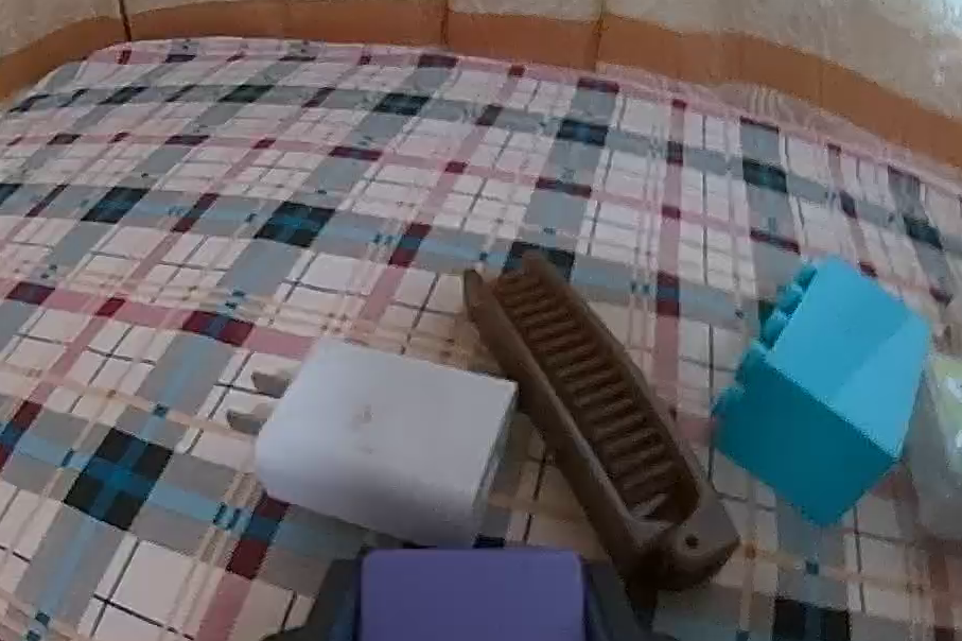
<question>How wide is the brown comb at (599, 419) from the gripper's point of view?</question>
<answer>2.8 cm</answer>
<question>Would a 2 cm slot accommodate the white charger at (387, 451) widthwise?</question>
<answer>no</answer>
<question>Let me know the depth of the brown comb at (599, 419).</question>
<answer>14.3 cm</answer>
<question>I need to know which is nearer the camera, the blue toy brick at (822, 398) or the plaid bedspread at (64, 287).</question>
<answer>the blue toy brick</answer>
